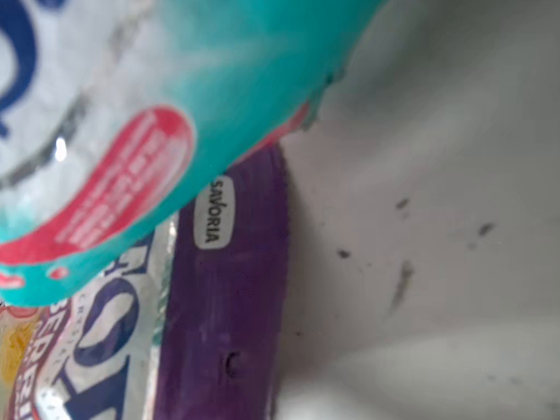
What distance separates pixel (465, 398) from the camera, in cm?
7.8
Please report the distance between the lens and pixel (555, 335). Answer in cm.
6.9
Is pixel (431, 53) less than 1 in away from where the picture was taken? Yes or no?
No
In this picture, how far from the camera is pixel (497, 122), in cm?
7.2
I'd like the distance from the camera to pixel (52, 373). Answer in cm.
7.7
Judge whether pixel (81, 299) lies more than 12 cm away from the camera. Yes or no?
No
